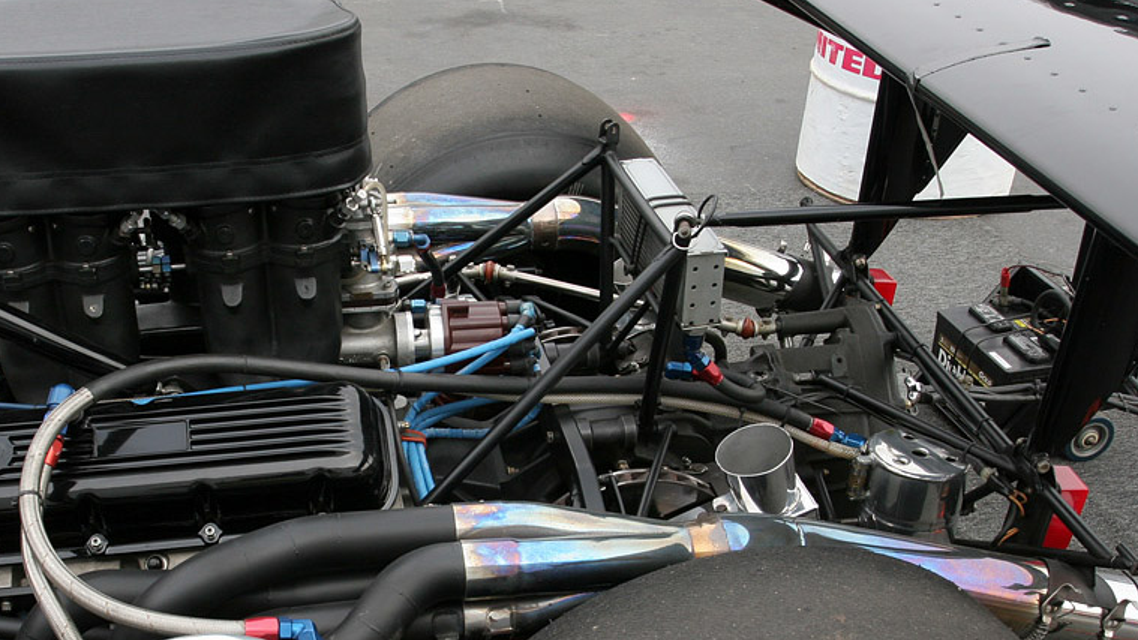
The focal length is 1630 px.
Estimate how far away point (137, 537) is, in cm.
202.2
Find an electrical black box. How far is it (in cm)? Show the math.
Location: (991, 345)
Endpoints: (936, 331), (1053, 361)
Apparent size = sqrt((1053 - 936)^2 + (361 - 331)^2) = 121 px
Real size: about 19.9 cm
Distance from the camera = focal length * real size / apparent size = 1630 * 19.9 / 121 = 268.1 cm
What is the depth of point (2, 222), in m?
2.064
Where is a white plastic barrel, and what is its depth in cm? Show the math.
Location: (852, 129)
Endpoints: (807, 101), (1003, 194)
Apparent size = sqrt((1003 - 807)^2 + (194 - 101)^2) = 217 px
Real size: about 56.8 cm
Distance from the camera = focal length * real size / apparent size = 1630 * 56.8 / 217 = 426.7 cm
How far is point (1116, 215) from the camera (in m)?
1.725
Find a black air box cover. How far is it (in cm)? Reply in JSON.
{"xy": [125, 96], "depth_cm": 197.2}
